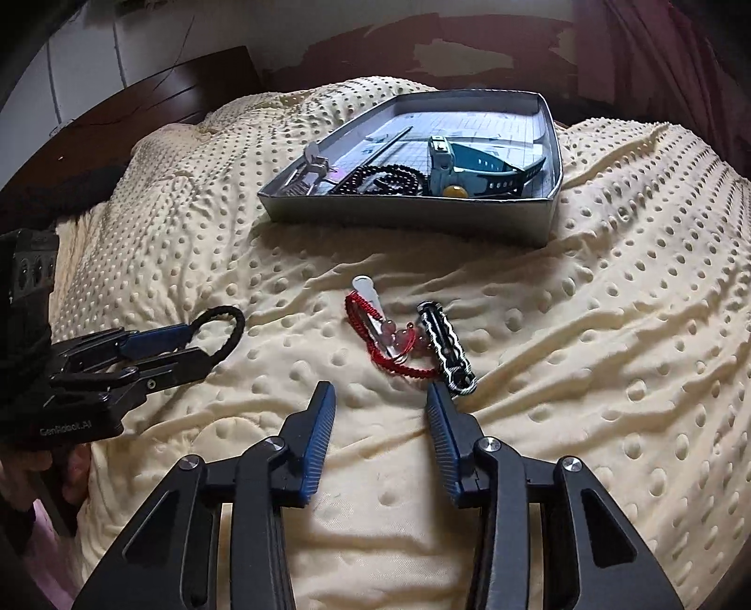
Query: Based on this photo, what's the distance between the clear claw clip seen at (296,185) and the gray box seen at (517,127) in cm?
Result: Approximately 28.1 cm.
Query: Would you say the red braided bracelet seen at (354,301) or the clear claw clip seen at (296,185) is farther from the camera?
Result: The clear claw clip.
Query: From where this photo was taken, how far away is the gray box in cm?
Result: Approximately 27.6 cm.
